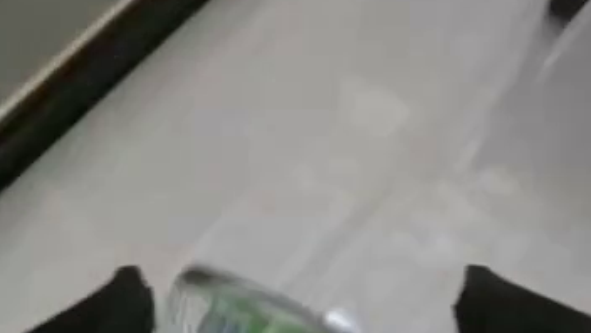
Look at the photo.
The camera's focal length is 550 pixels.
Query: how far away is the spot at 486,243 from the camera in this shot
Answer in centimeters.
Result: About 23 cm.
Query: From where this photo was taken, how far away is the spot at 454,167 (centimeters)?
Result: About 25 cm.
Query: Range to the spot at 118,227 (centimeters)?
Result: About 25 cm.
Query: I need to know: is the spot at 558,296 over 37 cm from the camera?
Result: No.
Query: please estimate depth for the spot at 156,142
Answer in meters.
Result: About 0.27 m.
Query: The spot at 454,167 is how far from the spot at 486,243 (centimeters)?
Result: About 4 cm.
